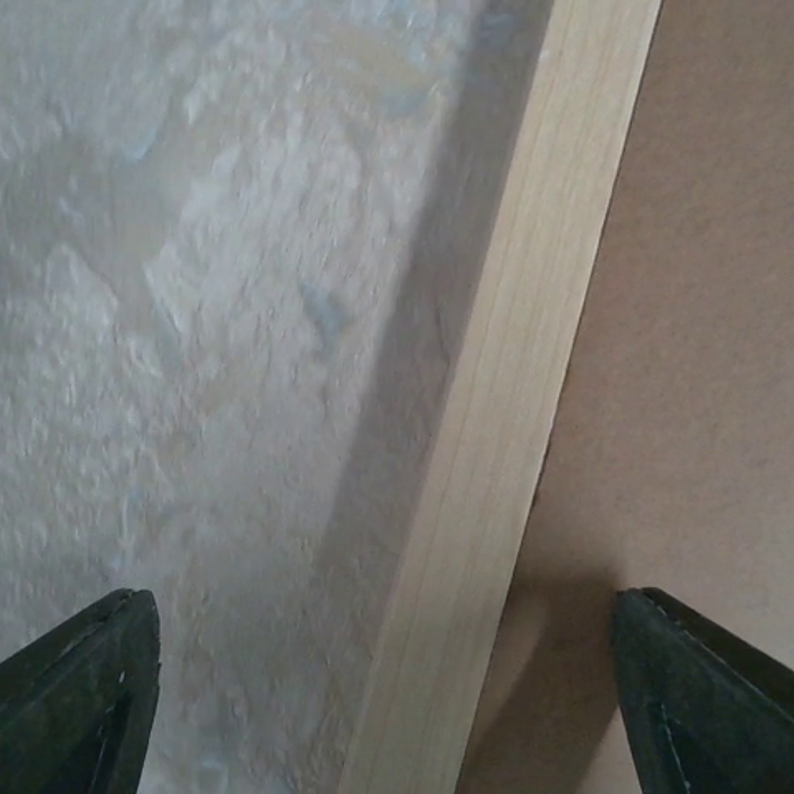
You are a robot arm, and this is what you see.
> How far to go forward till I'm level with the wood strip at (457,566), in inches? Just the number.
0.3
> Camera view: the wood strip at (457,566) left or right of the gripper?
right
